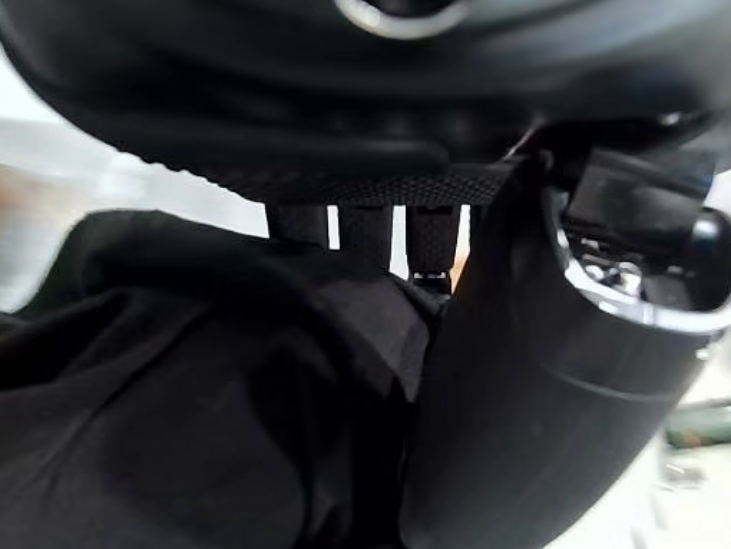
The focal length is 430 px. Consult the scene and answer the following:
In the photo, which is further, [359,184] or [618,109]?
[359,184]

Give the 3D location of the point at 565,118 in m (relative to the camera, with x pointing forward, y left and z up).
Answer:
(0.062, -0.029, 0.023)

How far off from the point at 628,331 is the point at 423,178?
46mm

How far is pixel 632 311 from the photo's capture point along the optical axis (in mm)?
58

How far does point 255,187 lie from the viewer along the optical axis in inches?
3.54

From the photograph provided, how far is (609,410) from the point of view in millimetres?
64

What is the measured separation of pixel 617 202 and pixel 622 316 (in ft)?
0.062

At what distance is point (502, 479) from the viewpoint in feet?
0.242

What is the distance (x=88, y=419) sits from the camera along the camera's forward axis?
0.091 meters

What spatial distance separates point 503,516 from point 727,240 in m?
0.060

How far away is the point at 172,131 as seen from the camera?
0.067m

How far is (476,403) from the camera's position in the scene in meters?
0.074

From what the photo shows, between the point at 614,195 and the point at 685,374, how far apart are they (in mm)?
30

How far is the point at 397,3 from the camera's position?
1.95 inches

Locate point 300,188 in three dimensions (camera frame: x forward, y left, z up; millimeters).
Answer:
(91, 13, 18)

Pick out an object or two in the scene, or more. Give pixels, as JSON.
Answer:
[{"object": "black garment", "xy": [136, 409]}]
